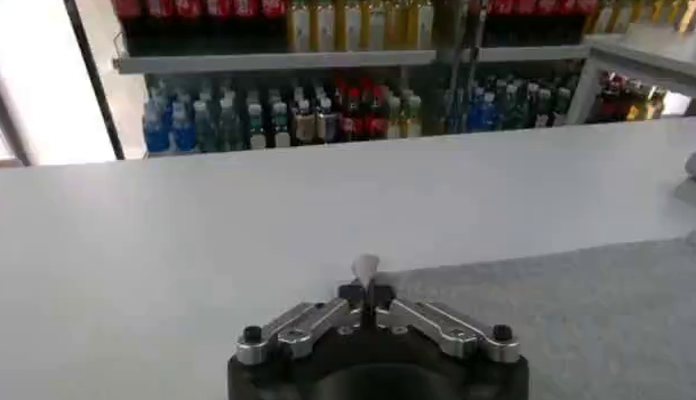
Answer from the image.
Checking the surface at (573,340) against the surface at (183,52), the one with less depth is the surface at (573,340).
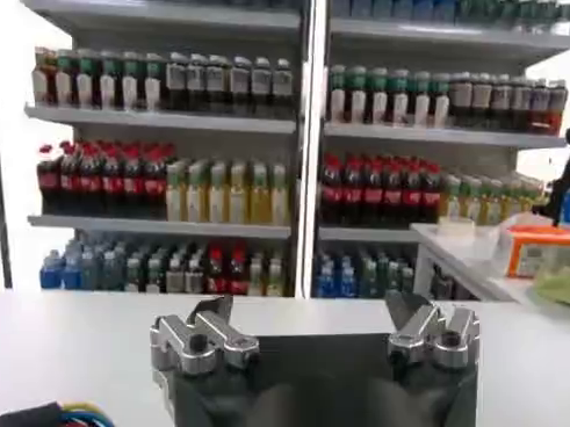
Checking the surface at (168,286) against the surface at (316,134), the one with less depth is the surface at (316,134).
